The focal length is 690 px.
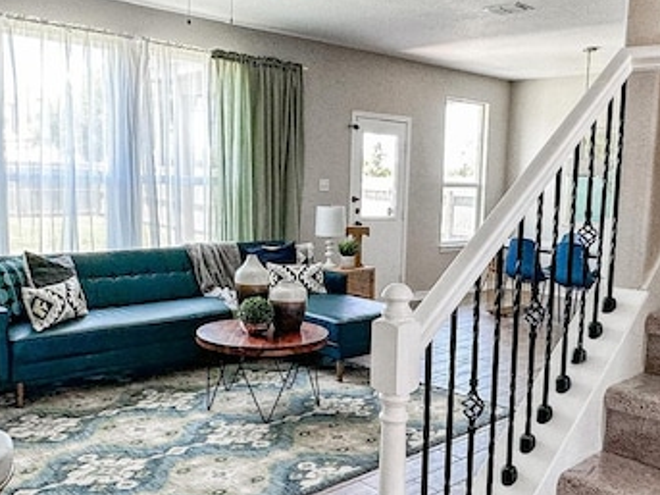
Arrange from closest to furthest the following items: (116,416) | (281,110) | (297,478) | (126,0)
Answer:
1. (297,478)
2. (116,416)
3. (126,0)
4. (281,110)

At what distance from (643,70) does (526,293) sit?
6.87 metres

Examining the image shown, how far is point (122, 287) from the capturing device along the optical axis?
5253mm

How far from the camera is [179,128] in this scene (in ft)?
19.3

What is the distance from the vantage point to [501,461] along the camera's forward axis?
82.5 inches

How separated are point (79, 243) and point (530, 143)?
20.2ft

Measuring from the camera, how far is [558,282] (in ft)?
22.5

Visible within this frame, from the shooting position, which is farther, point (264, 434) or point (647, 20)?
point (264, 434)

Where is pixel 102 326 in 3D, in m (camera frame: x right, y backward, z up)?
(-1.52, -4.58, -0.53)

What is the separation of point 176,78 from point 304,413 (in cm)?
319

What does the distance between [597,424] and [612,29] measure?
5.14m

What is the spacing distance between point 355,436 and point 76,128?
10.5 ft

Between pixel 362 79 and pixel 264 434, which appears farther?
pixel 362 79

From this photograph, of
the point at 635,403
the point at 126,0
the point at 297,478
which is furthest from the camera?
the point at 126,0

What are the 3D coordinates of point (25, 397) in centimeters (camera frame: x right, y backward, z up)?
(-197, -443, -97)

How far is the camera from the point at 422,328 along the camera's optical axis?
1.52 metres

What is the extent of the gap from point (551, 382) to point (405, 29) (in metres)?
4.90

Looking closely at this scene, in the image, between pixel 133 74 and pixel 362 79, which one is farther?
pixel 362 79

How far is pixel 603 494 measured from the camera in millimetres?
1753

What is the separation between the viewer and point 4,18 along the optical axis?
4880 millimetres

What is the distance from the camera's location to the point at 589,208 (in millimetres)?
2029

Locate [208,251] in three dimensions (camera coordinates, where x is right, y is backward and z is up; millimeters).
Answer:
(-1027, -5807, -34)

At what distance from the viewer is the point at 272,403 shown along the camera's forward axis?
14.3 feet
